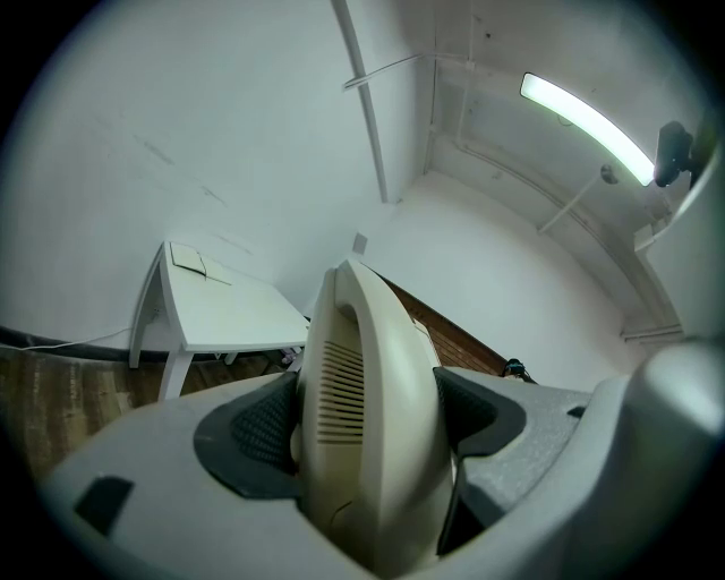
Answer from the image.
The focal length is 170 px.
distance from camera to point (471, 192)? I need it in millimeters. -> It's roughly 1948 mm from the lens.
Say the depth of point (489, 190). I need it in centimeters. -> Maybe 179.3 cm.
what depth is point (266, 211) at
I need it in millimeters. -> Close to 895 mm.
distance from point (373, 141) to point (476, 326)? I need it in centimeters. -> ~205.8 cm
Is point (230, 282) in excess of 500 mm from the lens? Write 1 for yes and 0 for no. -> 1
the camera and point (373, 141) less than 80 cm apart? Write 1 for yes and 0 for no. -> 0
